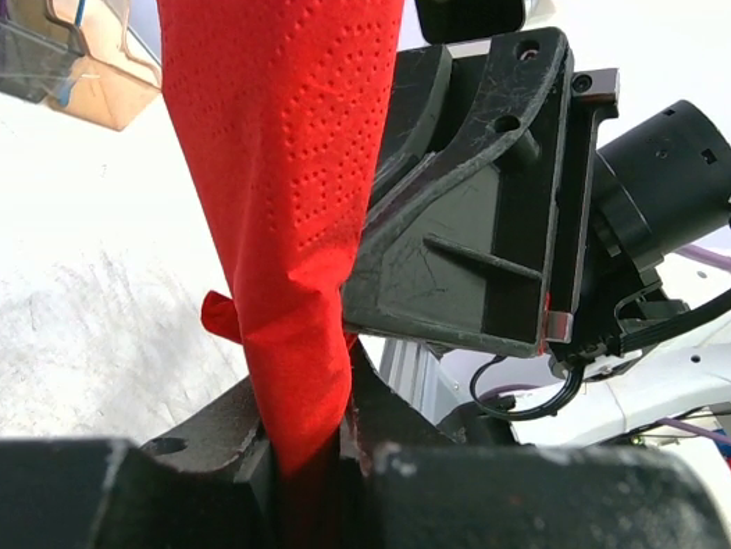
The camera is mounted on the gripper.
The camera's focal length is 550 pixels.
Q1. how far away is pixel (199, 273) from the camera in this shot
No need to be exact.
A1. 0.50 m

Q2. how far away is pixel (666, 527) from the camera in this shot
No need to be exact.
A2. 0.03 m

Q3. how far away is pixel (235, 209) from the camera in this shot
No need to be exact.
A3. 0.07 m

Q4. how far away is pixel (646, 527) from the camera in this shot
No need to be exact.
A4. 0.03 m

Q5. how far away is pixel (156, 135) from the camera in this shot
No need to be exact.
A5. 0.56 m

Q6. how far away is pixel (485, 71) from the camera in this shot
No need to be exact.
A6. 0.17 m

